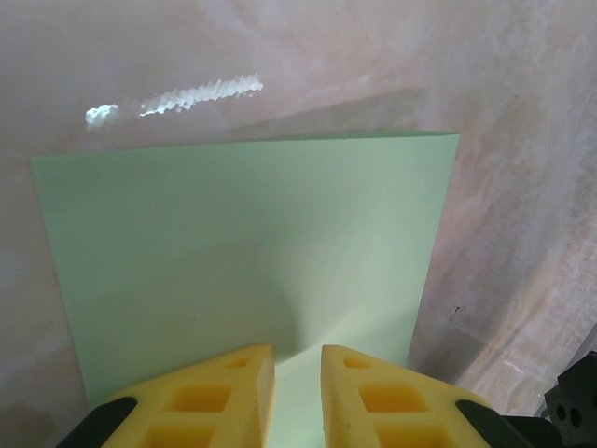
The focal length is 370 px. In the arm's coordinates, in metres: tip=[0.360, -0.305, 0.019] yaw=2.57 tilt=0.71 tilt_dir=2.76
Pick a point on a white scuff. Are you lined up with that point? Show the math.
White scuff: pixel (179, 100)
Going straight down, the gripper lands at: (288, 355)
Gap right in the picture ≈ -0.023 m
Gap up in the picture ≈ 0.064 m
Picture right, in the arm's axes = (cos(yaw), sin(yaw)) = (cos(2.57), sin(2.57)) = (-0.841, 0.541)
Picture up, in the arm's axes = (-sin(yaw), cos(yaw)) = (-0.541, -0.841)
Move = gap right × picture right + gap up × picture up = -0.023 × (-0.841, 0.541) + 0.064 × (-0.541, -0.841) = (-0.015, -0.066) m
New position = tip + move = (0.360, -0.305) + (-0.015, -0.066) = (0.345, -0.371) m
Length of the move = √((-0.015)² + (-0.066)²) = 0.068 m
Lined up (within 0.02 m)? 0.068 ≥ 0.02, so no
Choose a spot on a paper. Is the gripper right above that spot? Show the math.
Paper: pixel (196, 252)
Going straight down, the gripper lands at: (288, 355)
Gap right in the picture ≈ -0.023 m
Gap up in the picture ≈ 0.035 m
Picture right, in the arm's axes = (cos(yaw), sin(yaw)) = (cos(2.57), sin(2.57)) = (-0.841, 0.541)
Picture up, in the arm's axes = (-sin(yaw), cos(yaw)) = (-0.541, -0.841)
Move = gap right × picture right + gap up × picture up = -0.023 × (-0.841, 0.541) + 0.035 × (-0.541, -0.841) = (0.000, -0.042) m
New position = tip + move = (0.360, -0.305) + (0.000, -0.042) = (0.360, -0.347) m
Length of the move = √(0.000² + (-0.042)²) = 0.042 m
Lined up (within 0.02 m)? 0.042 ≥ 0.02, so no
